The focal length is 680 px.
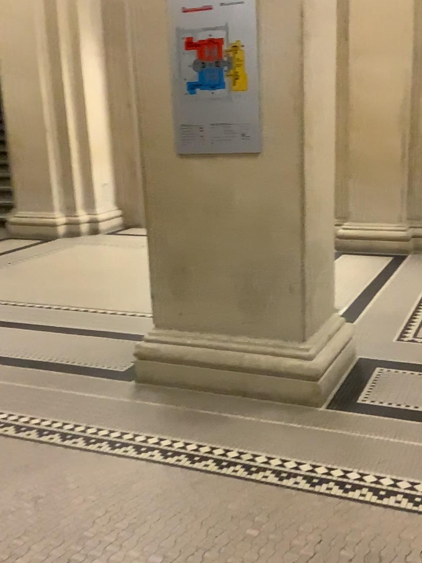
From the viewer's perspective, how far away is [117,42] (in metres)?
3.36

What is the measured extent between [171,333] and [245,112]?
117 centimetres

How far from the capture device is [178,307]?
346 cm

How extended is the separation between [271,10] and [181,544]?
216 cm

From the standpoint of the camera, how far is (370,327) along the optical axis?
4.25 metres

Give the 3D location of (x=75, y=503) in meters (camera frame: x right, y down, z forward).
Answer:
(-0.49, 0.80, 2.47)

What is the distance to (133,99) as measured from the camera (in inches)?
130

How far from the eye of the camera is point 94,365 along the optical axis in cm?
385

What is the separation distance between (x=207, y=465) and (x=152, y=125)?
5.26 ft

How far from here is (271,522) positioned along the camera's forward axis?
230 centimetres

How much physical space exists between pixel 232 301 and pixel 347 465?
1.01m

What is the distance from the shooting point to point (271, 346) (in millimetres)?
3303

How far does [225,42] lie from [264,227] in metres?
0.84

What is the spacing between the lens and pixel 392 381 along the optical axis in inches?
136

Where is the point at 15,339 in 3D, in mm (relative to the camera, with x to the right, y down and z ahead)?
(-1229, 367, 4300)

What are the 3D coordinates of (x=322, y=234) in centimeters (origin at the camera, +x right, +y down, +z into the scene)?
(57, -24, 347)

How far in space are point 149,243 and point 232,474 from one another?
1.30 meters

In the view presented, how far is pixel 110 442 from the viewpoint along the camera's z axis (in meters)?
2.93
